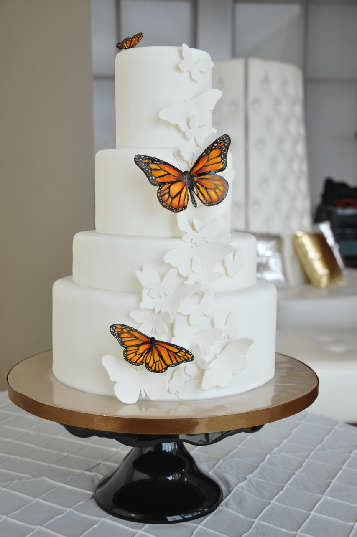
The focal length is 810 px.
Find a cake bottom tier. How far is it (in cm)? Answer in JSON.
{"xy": [116, 307], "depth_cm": 107.1}
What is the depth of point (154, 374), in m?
1.045
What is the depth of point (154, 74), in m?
1.110
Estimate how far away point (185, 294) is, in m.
1.034
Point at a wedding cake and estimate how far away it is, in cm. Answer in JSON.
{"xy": [163, 251], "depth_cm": 107.0}
